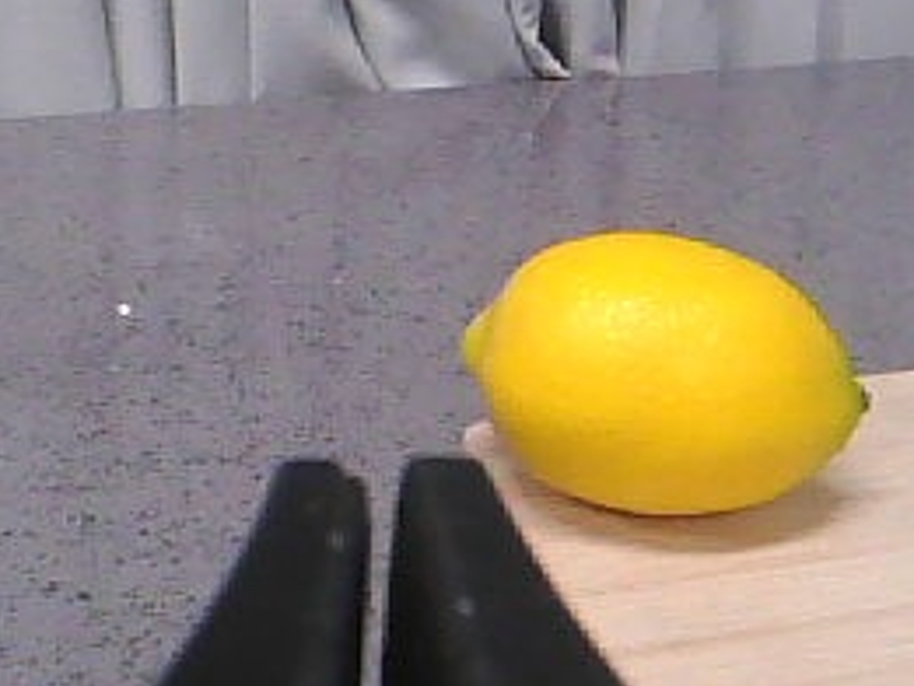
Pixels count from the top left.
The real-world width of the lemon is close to 85 millimetres.
